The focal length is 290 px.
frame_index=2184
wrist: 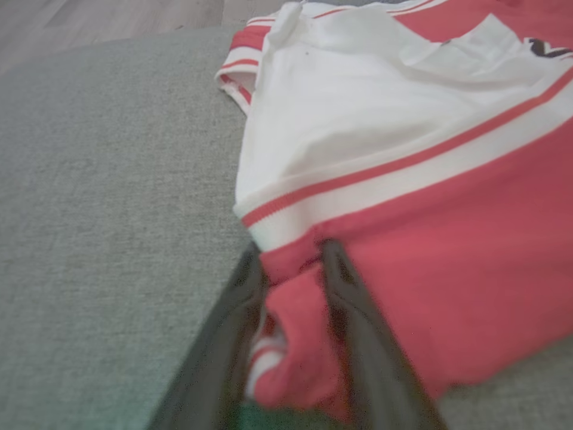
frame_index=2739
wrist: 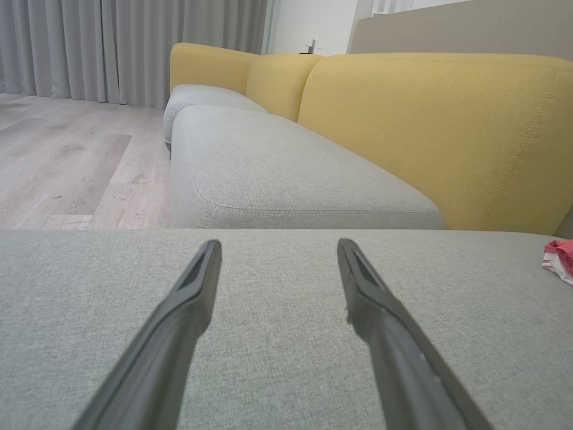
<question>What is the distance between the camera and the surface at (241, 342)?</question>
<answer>0.173 m.</answer>
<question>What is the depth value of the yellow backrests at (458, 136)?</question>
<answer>0.677 m.</answer>
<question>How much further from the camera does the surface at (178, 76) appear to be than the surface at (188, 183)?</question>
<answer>1.980 m.</answer>
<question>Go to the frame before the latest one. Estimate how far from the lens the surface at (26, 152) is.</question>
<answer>0.147 m.</answer>
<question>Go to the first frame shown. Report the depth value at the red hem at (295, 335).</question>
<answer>0.075 m.</answer>
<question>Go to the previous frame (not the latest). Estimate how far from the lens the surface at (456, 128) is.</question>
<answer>0.110 m.</answer>
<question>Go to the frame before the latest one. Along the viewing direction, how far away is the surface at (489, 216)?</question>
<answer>0.096 m.</answer>
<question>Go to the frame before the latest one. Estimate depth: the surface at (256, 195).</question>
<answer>0.099 m.</answer>
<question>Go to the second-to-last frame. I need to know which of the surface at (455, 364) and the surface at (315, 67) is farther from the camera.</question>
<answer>The surface at (315, 67).</answer>
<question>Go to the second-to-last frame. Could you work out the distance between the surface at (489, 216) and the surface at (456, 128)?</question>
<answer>0.036 m.</answer>
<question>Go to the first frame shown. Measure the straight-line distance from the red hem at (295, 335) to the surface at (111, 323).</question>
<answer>0.058 m.</answer>
